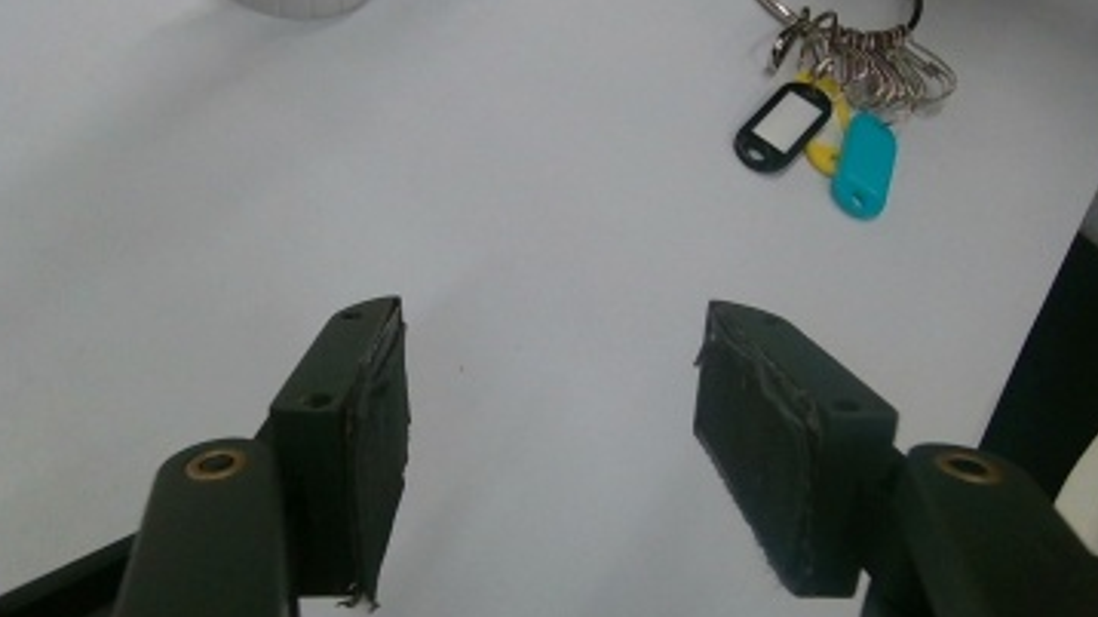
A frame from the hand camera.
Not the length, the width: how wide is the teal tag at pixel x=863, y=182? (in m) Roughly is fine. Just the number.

0.02

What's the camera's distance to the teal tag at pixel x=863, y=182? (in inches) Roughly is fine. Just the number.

9

